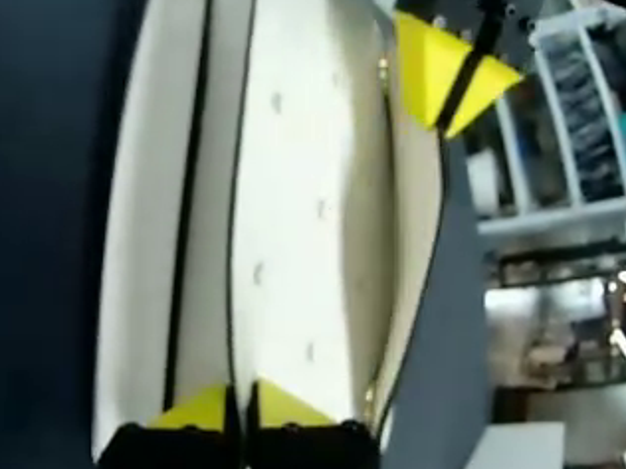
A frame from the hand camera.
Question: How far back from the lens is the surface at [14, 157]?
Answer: Roughly 10.7 cm from the viewpoint.

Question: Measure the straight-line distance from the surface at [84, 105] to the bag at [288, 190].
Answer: Just about 8.1 cm.

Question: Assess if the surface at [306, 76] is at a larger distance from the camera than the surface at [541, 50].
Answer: no

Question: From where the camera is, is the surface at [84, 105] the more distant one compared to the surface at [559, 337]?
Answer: no

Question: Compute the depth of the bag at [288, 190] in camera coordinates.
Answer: Around 12.6 cm.

